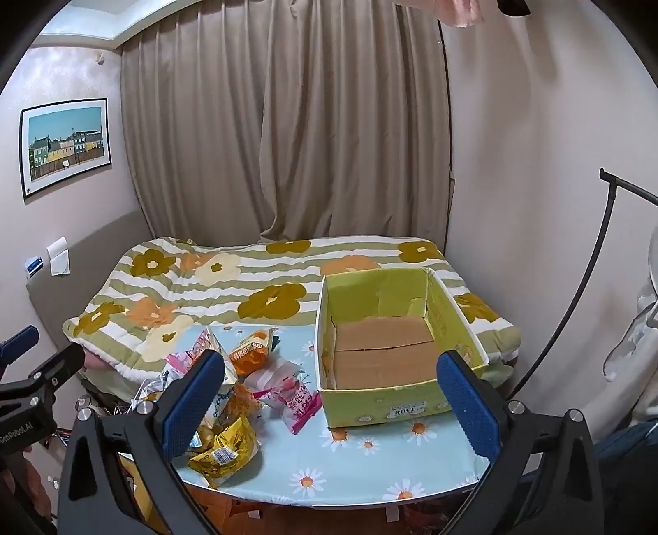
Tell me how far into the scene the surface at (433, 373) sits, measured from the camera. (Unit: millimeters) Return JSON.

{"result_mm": 433}

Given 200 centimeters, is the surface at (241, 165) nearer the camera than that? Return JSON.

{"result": true}

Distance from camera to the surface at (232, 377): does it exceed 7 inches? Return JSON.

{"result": true}

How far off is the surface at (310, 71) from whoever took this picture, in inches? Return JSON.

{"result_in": 42}

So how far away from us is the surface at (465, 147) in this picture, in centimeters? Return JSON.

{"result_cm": 109}

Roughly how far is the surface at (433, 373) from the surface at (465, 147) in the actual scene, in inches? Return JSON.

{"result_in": 49}

